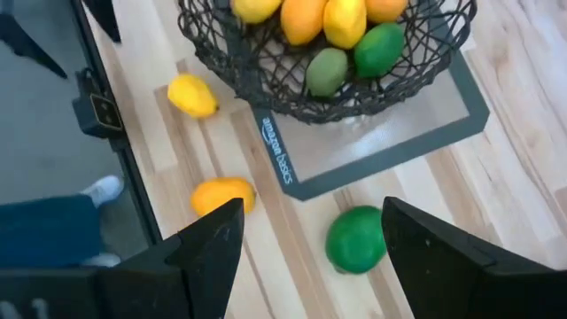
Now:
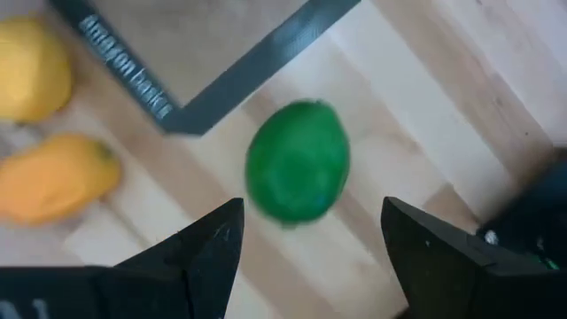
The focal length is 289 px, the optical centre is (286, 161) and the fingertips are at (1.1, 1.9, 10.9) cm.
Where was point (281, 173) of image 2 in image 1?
[350, 243]
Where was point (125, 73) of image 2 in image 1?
[275, 153]
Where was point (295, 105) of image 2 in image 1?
[367, 207]
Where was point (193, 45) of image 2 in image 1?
[316, 150]
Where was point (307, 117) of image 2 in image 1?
[372, 217]
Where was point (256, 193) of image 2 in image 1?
[330, 249]
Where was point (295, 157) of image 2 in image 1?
[360, 237]
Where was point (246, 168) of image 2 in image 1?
[328, 233]
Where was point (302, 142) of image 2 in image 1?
[366, 230]
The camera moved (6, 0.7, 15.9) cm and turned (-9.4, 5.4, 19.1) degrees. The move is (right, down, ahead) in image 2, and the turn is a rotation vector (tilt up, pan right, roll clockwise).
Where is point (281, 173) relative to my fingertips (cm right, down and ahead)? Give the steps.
Same point in image 1: (350, 243)
Lens distortion: small
Corrected for the turn = (350, 243) rotated by (9.4, -5.4, -19.1) degrees = (336, 174)
Parallax in x = 336 - 281 = 55 px
Pixels from centre = 336 - 286 = 50 px
Depth = (focal length × move right - pixels from centre × move ahead) / parallax = (289 × 6 - 50 × 15.9) / 55 = (1734 - 795) / 55 = 939 / 55 = 17.1 cm
Right of the camera = (x - centre x) × depth / focal length = (281 - 286) × 17.1 / 289 = -0.3 cm
Down from the camera = (y - centre y) × depth / focal length = (173 - 161) × 17.1 / 289 = 0.7 cm
Offset = (right, down, depth) - fingertips = (-0.3, 0.7, 17.1) - (1.1, 1.9, 10.9) = (-1.4, -1.2, 6.2) cm
Between the fingers? no
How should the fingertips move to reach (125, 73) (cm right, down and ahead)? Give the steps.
Same point in image 1: (275, 153)
Lens distortion: small
Corrected for the turn = (275, 153) rotated by (9.4, -5.4, -19.1) degrees = (238, 114)
Parallax in x = 238 - 125 = 113 px
Pixels from centre = 238 - 286 = -48 px
Depth = (focal length × move right - pixels from centre × move ahead) / parallax = (289 × 6 - (-48) × 15.9) / 113 = (1734 - (-763.2)) / 113 = 2497.2 / 113 = 22.1 cm
Right of the camera ≈ -12.5 cm
Down from the camera ≈ -6.8 cm
Offset = (right, down, depth) - fingertips = (-12.5, -6.8, 22.1) - (1.1, 1.9, 10.9) = (-13.6, -8.7, 11.2) cm
Between the fingers? no
